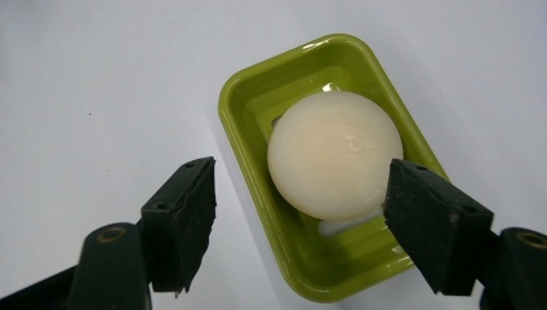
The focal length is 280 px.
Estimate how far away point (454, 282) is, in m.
0.069
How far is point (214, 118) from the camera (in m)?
0.193
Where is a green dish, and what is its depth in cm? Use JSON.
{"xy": [330, 266], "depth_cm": 14.9}
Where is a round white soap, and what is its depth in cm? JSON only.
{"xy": [334, 145], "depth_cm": 13.5}
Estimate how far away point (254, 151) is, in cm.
15.8
